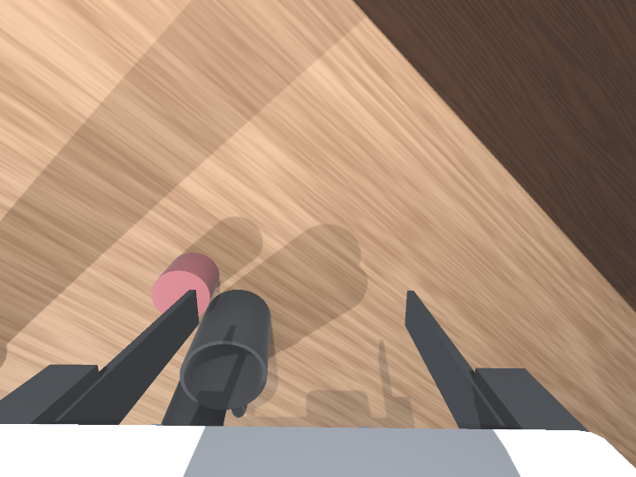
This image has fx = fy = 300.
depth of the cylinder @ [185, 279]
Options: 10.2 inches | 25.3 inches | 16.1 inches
10.2 inches
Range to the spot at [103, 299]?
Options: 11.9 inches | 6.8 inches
11.9 inches
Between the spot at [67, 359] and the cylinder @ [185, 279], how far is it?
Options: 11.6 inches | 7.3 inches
7.3 inches
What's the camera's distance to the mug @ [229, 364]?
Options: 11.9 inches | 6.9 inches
11.9 inches
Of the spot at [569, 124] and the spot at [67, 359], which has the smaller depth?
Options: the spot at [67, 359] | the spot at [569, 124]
the spot at [67, 359]
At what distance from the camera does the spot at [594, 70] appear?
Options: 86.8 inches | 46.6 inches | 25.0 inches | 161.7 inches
46.6 inches
